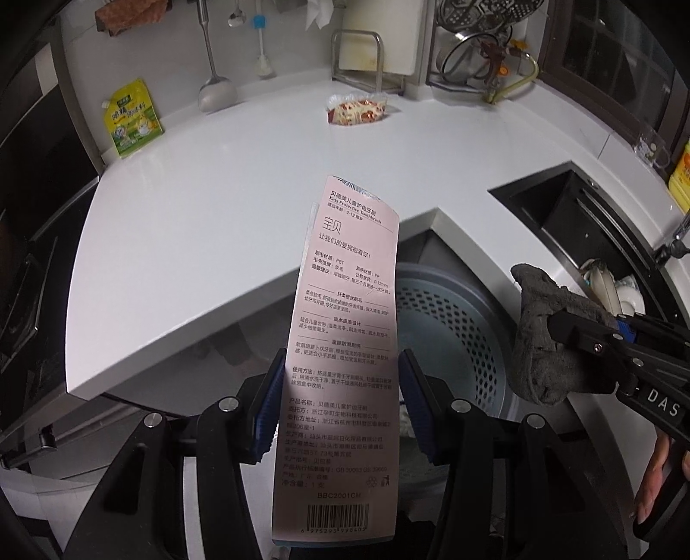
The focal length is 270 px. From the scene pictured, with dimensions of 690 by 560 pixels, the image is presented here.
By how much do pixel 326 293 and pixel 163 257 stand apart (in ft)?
0.747

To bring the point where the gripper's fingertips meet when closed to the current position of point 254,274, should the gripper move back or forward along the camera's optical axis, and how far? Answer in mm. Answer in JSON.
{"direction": "forward", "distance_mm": 98}

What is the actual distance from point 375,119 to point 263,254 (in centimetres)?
33.7

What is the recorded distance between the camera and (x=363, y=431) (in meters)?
0.099

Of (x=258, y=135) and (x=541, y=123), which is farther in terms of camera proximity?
(x=541, y=123)

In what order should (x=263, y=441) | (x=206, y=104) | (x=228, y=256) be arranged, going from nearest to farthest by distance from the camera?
(x=263, y=441)
(x=228, y=256)
(x=206, y=104)

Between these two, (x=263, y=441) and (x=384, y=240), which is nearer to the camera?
(x=263, y=441)

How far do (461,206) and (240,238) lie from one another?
0.823 ft

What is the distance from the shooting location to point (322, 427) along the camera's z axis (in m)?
0.095

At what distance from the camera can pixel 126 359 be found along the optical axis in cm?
18.2

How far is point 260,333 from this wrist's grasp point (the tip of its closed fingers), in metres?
0.221

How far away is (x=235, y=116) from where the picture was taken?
446mm

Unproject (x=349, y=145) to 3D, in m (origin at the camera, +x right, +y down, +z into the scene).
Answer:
(0.006, -0.211, 0.351)

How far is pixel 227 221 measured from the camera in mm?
266

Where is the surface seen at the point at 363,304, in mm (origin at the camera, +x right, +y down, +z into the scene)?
(9, 8, 132)

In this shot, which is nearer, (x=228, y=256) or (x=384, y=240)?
(x=384, y=240)

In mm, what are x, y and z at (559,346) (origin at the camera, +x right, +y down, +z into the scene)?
(124, 34, 113)

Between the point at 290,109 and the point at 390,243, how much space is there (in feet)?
1.562

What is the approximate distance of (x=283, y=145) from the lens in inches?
13.93

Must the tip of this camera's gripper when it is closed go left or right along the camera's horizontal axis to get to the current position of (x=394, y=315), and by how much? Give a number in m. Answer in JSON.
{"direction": "right", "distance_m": 0.026}

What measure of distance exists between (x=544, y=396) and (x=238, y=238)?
0.943 feet

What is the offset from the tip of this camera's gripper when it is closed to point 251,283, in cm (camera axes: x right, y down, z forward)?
(-8.3, -3.9, 9.3)

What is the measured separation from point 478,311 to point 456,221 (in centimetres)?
11.4

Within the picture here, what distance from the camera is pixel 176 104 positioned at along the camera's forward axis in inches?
16.89

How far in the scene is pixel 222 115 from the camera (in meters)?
0.460

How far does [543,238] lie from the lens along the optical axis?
262 millimetres

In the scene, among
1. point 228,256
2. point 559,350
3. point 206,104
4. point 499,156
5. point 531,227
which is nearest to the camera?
point 559,350
